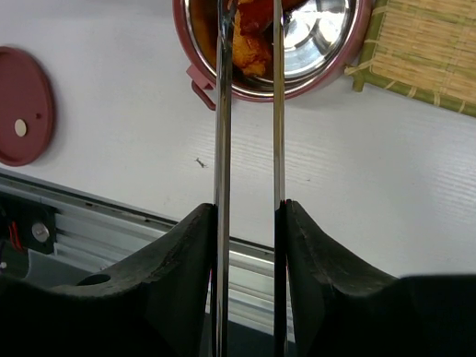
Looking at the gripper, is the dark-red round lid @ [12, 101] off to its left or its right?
Left

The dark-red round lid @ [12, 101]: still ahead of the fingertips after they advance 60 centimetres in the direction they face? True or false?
False

